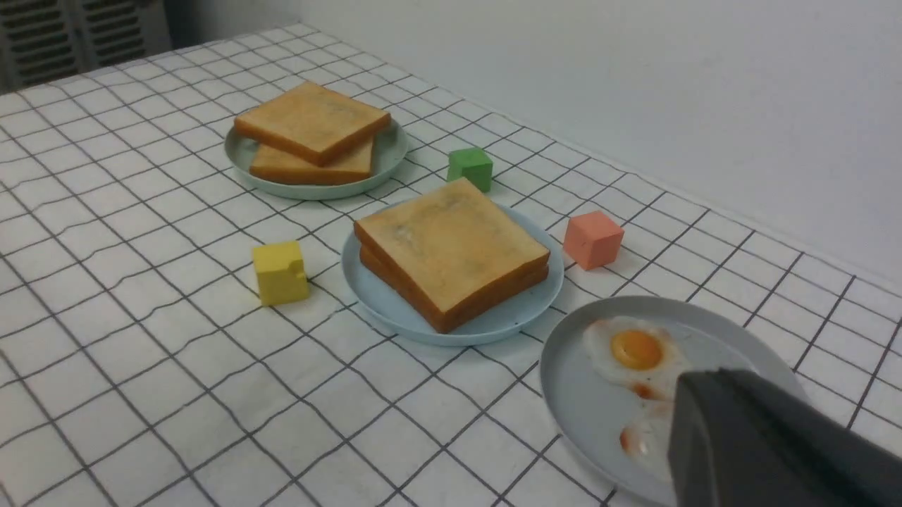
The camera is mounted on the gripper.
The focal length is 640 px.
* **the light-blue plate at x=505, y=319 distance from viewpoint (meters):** 0.51
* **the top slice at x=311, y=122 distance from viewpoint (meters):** 0.67
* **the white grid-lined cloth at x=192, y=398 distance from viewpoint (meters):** 0.43
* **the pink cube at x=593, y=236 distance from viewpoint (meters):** 0.55
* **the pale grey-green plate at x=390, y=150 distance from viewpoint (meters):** 0.69
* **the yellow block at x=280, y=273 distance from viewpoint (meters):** 0.49
